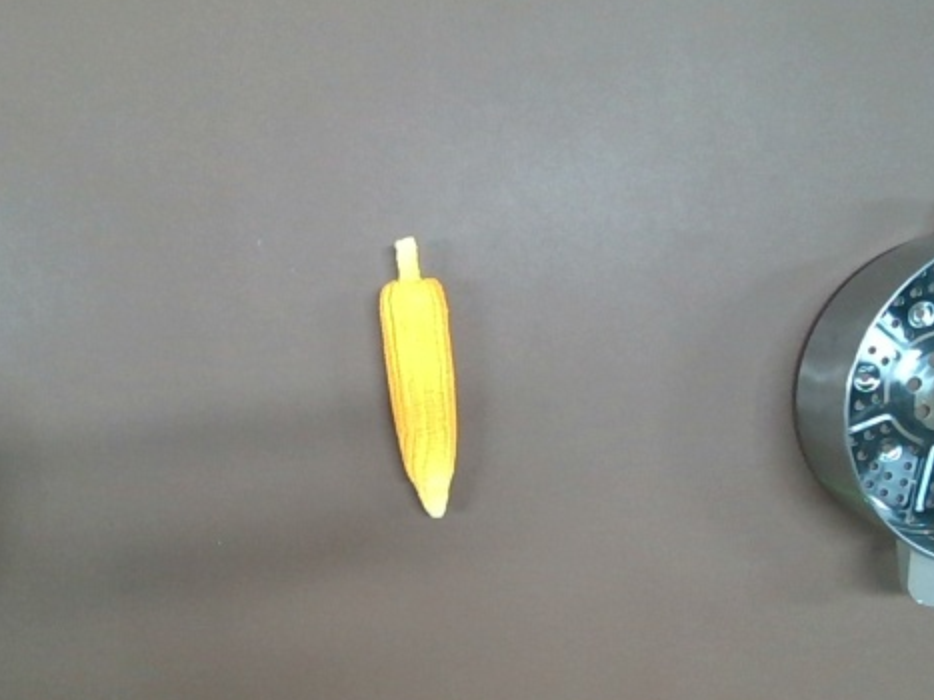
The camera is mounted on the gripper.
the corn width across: 46 millimetres
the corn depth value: 549 millimetres
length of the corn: 207 millimetres
